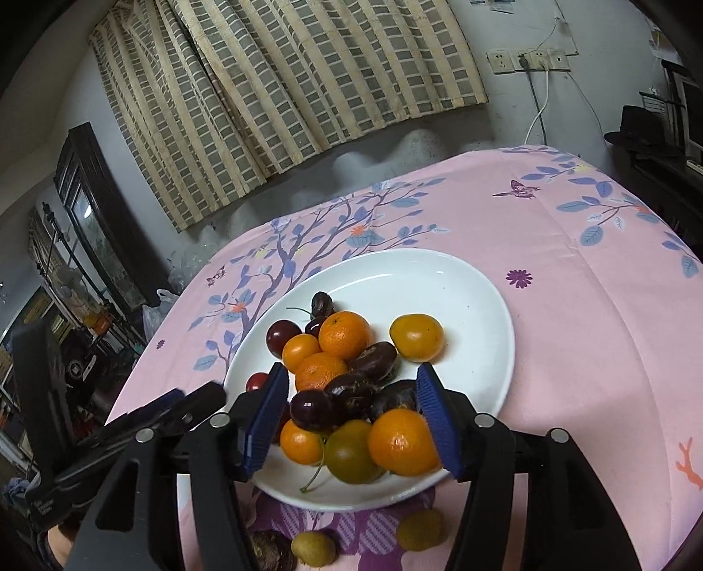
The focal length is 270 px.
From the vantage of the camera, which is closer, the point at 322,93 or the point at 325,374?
the point at 325,374

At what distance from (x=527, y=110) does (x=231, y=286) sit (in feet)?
3.520

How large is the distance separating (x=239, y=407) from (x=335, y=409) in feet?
0.264

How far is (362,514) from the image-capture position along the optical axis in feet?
0.423

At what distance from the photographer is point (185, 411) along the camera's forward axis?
0.392ft

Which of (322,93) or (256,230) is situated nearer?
(256,230)

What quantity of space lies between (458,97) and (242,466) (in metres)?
0.913

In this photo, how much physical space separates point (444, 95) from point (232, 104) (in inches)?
26.85

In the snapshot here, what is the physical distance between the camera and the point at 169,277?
136.5 cm

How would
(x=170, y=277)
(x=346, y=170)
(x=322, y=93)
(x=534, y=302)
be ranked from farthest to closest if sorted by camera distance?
(x=170, y=277) → (x=346, y=170) → (x=322, y=93) → (x=534, y=302)

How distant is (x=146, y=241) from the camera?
133.2cm

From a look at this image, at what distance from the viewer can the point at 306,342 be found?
22.7 centimetres

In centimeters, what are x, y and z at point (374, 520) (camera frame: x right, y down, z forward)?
(1.4, 14.7, 12.3)

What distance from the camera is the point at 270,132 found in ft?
2.470

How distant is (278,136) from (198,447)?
906 mm

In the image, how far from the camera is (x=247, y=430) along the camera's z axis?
7.1cm

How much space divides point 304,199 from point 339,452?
103.9cm

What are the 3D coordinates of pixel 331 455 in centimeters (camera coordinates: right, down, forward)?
(-1.2, 9.9, 13.6)

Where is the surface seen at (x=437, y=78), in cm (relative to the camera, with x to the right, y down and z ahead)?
(25.5, -62.7, 61.4)

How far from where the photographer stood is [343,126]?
78.4 cm

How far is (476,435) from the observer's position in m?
0.068

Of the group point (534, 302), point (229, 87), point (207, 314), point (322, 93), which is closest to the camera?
point (534, 302)

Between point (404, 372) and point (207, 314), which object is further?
point (207, 314)
